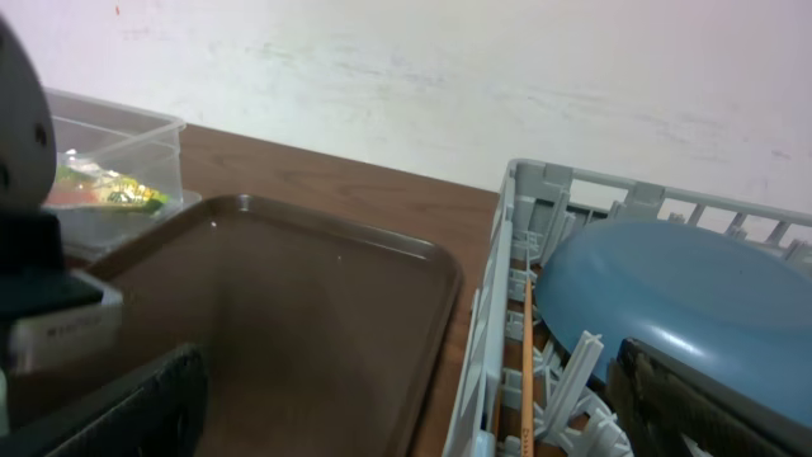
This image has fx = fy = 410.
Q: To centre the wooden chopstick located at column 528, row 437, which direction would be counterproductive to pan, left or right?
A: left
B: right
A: A: left
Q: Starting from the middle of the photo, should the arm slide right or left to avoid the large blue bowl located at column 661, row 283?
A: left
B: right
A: A: left
